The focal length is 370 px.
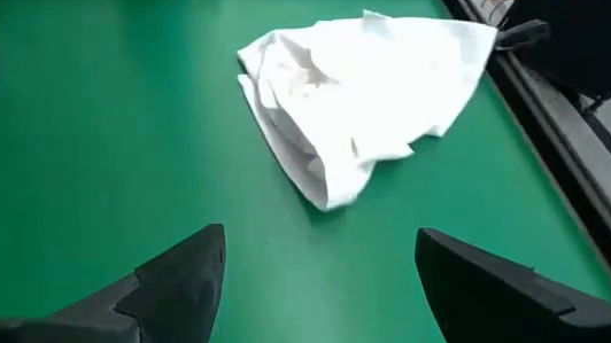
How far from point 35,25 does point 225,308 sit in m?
0.348

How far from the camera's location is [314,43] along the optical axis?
1.158ft

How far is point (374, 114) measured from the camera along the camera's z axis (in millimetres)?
315

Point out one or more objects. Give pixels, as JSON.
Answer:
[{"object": "plain white towel", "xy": [365, 95]}]

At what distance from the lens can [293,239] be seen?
0.908 ft

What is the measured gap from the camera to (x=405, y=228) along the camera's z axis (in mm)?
295

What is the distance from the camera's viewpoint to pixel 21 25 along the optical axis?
0.361m

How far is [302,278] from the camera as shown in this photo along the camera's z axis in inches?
10.27

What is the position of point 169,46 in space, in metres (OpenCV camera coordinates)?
(-0.139, -0.128, 0.374)

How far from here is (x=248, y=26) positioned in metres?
0.410

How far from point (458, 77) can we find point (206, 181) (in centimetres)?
26.0

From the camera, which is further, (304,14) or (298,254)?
(304,14)

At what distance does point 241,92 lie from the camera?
1.161 ft

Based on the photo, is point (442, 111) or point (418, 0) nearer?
point (442, 111)

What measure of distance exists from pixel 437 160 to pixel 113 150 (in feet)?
0.912

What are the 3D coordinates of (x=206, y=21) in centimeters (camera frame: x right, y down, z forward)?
(-10.9, -16.5, 40.4)

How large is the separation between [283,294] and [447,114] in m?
0.224

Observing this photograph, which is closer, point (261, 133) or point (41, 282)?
point (41, 282)
